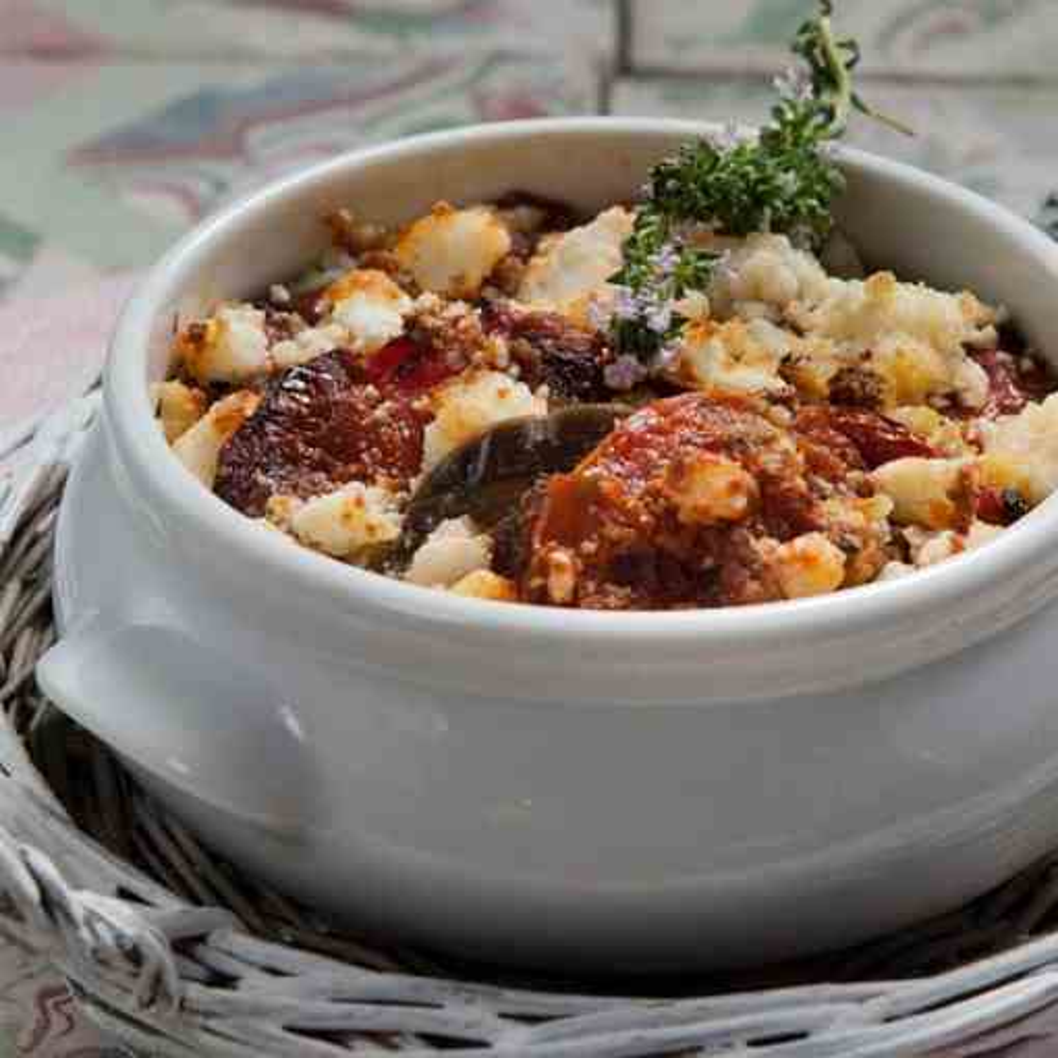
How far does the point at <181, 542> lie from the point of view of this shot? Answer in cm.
45.4
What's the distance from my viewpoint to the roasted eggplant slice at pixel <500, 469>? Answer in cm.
46.9
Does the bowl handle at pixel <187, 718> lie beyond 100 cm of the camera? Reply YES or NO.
NO
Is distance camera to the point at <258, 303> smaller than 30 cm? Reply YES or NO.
NO
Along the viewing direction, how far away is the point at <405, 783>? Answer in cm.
44.1
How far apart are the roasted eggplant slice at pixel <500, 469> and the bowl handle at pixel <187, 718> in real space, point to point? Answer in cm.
5.7
